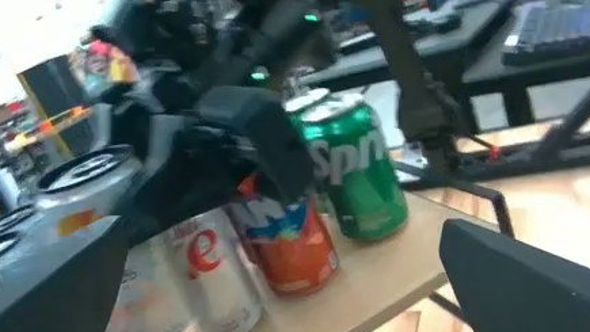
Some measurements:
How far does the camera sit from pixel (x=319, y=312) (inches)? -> The depth of pixel (x=319, y=312) is 13.4 in.
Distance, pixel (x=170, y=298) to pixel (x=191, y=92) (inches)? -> A string stretched from pixel (x=170, y=298) to pixel (x=191, y=92) would measure 4.5 in.
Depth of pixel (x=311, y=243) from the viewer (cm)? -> Along the camera's viewing axis, pixel (x=311, y=243) is 34.9 cm out.
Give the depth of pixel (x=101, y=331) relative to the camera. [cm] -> From the lens, pixel (x=101, y=331) is about 9.1 cm away.
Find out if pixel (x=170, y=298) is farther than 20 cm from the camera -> yes
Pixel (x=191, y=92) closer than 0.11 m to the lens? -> no
